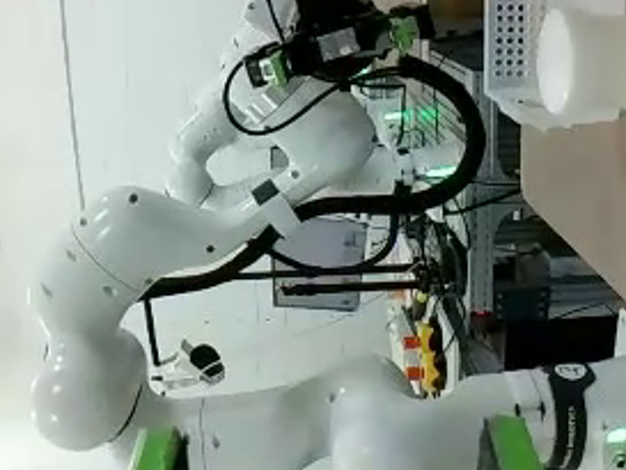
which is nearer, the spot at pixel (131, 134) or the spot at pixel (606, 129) spot at pixel (606, 129)
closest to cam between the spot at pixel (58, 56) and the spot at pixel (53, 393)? spot at pixel (53, 393)
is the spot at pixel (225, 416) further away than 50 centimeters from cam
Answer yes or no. yes
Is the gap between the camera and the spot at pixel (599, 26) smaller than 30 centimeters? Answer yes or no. no
